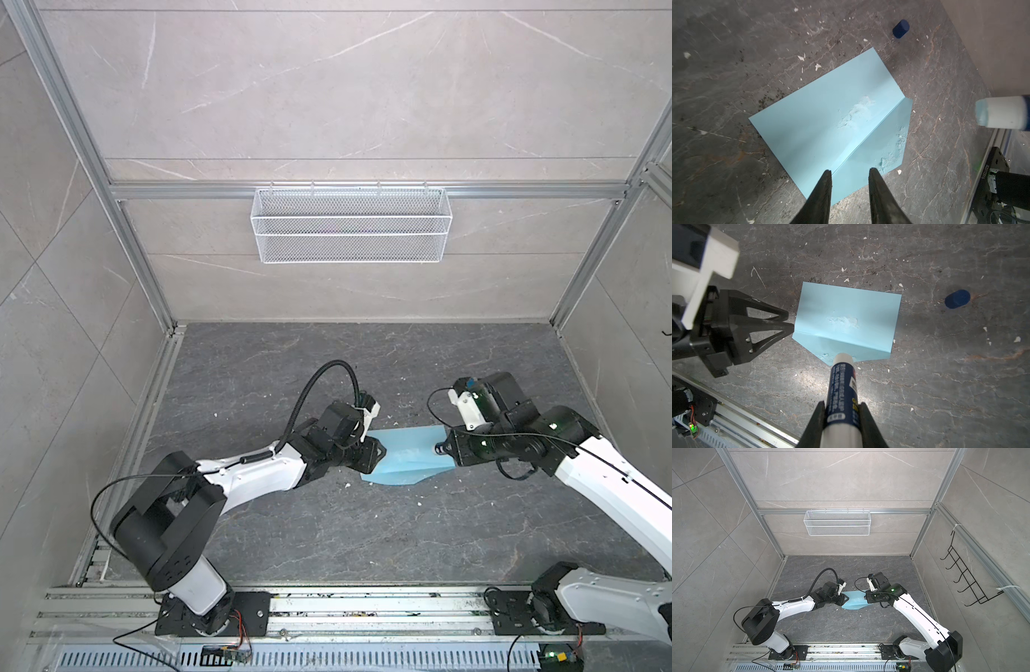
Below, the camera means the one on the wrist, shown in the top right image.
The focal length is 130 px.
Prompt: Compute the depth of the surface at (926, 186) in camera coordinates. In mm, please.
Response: 222 millimetres

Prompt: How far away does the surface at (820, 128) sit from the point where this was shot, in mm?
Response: 167 millimetres

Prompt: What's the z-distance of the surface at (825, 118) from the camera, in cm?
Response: 17.2 centimetres

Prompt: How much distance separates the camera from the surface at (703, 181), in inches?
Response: 4.5 inches

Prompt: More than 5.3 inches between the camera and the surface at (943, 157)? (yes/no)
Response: yes

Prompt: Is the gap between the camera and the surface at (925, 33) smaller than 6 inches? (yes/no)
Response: no

